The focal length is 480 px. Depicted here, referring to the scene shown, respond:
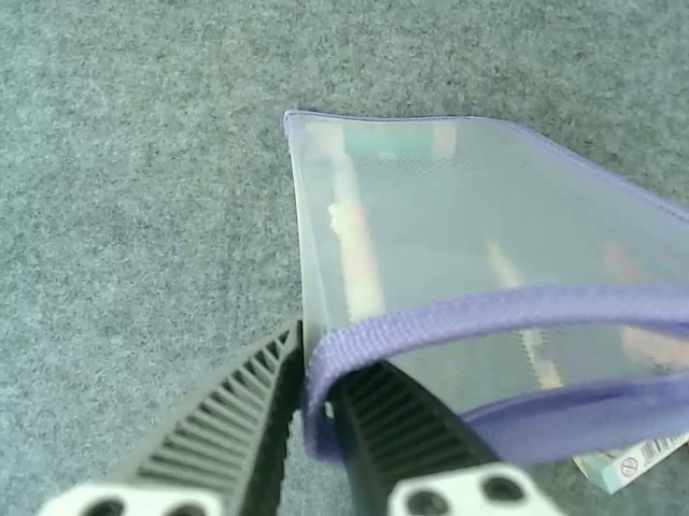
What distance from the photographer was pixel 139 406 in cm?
27.6

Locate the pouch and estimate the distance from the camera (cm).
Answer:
[452,247], 24.9 cm

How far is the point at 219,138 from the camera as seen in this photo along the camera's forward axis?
0.29 meters

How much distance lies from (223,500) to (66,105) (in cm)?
29.1

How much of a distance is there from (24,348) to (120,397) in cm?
6.2

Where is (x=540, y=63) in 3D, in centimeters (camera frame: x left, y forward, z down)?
(-11.9, 29.3, -11.7)

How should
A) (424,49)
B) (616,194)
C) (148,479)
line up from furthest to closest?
(424,49) → (616,194) → (148,479)

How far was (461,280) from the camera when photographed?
23.9 cm

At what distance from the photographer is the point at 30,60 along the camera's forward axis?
293 mm

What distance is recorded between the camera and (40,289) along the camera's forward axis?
0.28 metres

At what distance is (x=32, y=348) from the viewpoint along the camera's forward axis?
0.28 meters

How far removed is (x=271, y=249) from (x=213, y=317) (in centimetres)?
5.1

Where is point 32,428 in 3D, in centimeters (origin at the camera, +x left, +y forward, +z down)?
(17.5, 27.6, 9.7)

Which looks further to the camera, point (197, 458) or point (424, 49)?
point (424, 49)

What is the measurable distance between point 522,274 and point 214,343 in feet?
0.56

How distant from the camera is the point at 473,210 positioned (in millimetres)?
258

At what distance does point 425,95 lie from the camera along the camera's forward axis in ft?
0.96

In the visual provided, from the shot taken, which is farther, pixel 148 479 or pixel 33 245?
pixel 33 245
